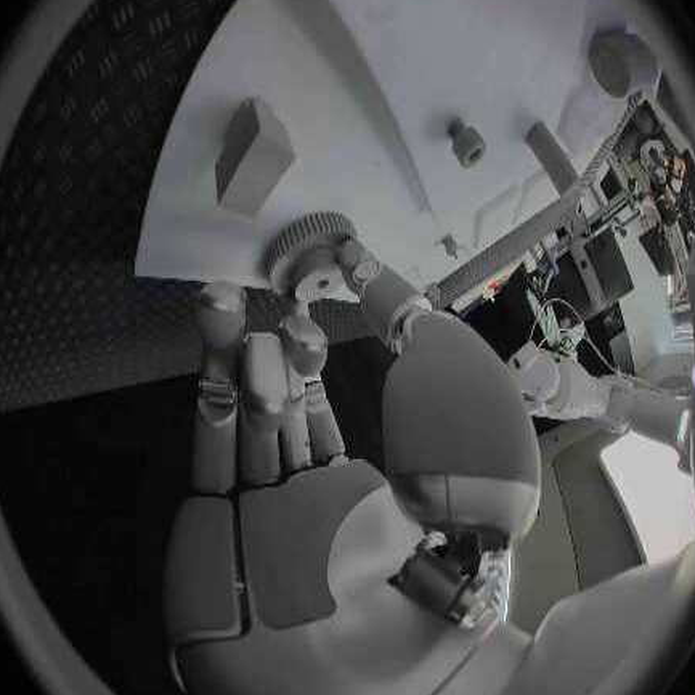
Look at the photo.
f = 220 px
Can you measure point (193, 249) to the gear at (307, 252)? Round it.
6 centimetres.
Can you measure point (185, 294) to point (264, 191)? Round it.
10 centimetres.
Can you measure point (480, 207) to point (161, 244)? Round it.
25 centimetres.
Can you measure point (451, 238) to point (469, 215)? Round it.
3 centimetres.
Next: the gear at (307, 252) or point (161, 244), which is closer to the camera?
Point (161, 244).
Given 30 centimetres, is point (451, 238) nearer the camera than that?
Yes.
